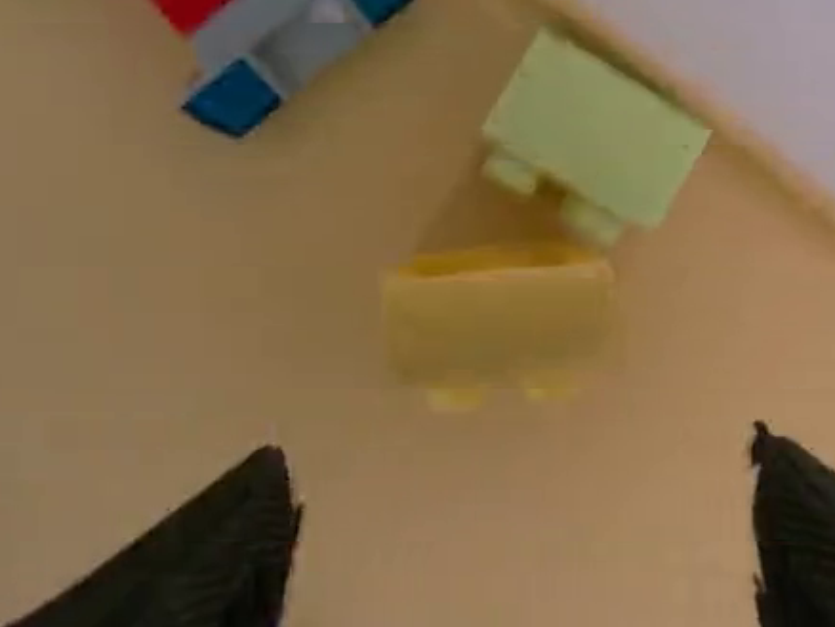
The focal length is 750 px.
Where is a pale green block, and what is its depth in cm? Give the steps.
Pixel: (570, 115)
Opposite edges: (511, 81), (682, 182)
Apparent span = sqrt((682 - 511)^2 + (182 - 81)^2) = 199 px
Real span: about 3.2 cm
Depth = focal length * real span / apparent span = 750 * 3.2 / 199 = 12.1 cm
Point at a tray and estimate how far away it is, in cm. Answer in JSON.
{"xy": [138, 292], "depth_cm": 14.6}
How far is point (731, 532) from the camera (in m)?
0.153
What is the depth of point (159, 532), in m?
0.070
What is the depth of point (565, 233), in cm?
14.9
